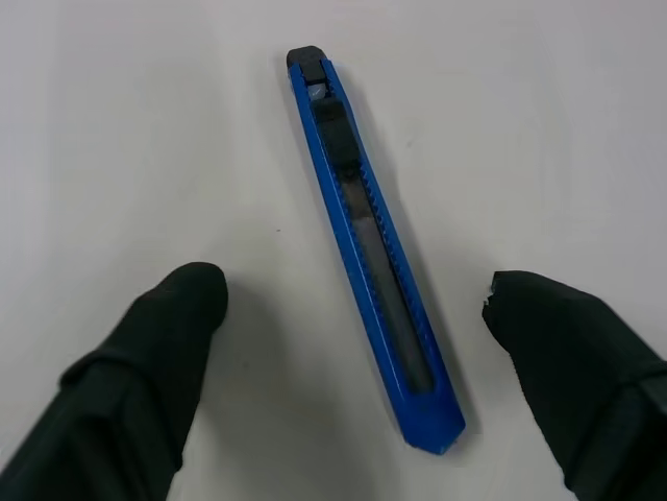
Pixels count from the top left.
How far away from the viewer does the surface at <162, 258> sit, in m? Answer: Approx. 0.113m.
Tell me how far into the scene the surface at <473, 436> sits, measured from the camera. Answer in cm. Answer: Approx. 9.5cm.
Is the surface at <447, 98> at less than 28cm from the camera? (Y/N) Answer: Y.
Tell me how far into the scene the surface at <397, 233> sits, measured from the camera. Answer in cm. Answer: Approx. 11.5cm.
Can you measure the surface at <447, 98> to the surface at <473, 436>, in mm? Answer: Approx. 102mm.
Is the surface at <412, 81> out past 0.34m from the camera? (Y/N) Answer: N.
